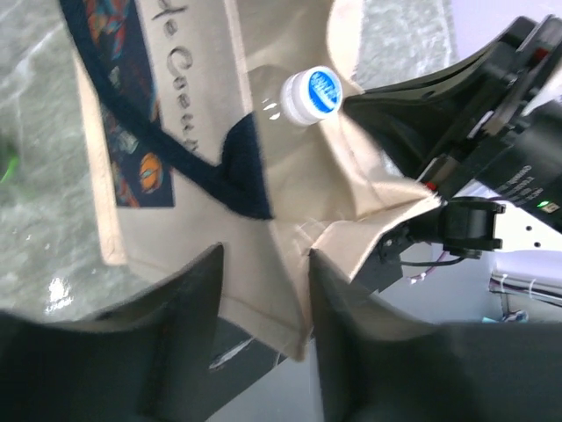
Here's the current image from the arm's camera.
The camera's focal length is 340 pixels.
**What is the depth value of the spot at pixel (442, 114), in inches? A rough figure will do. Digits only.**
8

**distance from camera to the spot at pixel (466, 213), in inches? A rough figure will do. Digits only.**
18

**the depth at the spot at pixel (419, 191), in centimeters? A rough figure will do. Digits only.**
22

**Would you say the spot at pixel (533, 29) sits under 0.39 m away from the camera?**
Yes.

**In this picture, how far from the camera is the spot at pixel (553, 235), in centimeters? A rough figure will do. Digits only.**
41

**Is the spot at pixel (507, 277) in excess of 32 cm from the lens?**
Yes.

